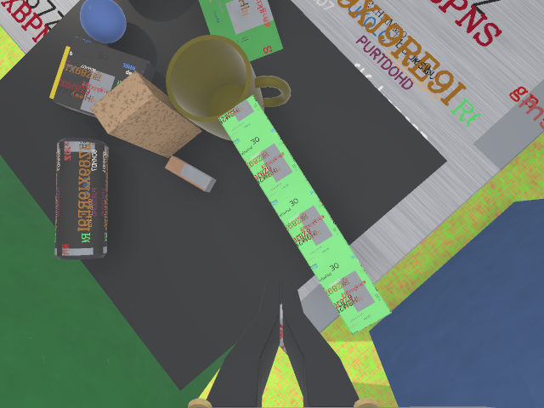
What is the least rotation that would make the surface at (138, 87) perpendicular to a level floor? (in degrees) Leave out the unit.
90
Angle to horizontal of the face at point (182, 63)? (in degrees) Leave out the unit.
90
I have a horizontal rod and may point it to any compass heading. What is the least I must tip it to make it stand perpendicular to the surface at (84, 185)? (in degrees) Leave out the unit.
51
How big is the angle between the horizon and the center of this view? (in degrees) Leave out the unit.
81
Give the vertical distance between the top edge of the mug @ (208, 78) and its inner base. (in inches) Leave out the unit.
3.8
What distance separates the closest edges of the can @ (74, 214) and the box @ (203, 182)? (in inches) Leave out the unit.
2.8
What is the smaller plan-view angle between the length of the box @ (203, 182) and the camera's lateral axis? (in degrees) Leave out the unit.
30
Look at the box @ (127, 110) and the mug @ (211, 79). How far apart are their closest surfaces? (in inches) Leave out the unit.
0.2
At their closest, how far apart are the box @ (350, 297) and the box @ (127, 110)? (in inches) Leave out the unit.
2.6
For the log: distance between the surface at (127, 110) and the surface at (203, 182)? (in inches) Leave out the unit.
4.8
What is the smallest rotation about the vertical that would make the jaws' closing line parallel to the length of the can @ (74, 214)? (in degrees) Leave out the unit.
90
